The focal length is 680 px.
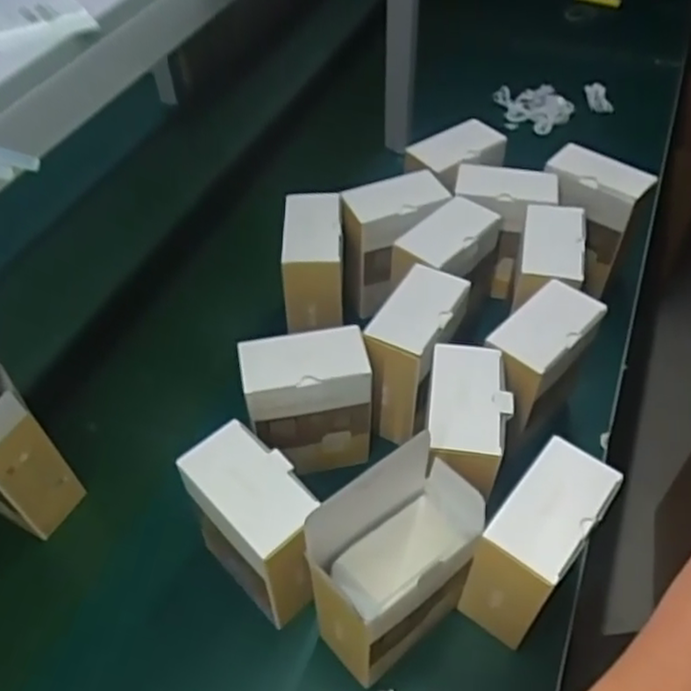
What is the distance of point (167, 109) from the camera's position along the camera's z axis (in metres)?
1.255

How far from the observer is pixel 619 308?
87.3cm

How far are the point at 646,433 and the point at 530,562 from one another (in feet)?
4.848

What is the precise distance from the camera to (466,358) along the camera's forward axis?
0.653m

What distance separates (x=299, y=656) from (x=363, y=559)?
6.49 inches

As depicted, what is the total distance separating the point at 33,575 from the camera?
0.684m

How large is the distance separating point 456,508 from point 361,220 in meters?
0.369

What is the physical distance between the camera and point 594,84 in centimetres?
123.5

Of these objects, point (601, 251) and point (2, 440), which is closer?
point (2, 440)

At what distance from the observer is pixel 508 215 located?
2.636 feet

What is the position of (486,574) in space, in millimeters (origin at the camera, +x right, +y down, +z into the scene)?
(118, 192, 567)

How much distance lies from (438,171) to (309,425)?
1.279 feet

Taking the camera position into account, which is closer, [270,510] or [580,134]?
[270,510]

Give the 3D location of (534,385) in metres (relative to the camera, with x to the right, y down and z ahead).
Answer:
(0.179, 0.038, 0.643)

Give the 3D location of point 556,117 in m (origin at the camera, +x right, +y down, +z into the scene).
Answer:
(0.377, -0.407, 1.214)

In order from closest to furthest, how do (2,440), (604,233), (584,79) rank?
(2,440)
(604,233)
(584,79)

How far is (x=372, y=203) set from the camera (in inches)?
30.84

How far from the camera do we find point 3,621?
65.1 centimetres

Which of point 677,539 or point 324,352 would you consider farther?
point 677,539

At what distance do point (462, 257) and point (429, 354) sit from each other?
144 mm

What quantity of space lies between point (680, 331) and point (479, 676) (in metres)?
1.499

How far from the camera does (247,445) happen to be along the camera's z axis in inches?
22.82

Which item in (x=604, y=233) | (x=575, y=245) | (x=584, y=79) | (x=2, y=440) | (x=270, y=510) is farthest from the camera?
(x=584, y=79)
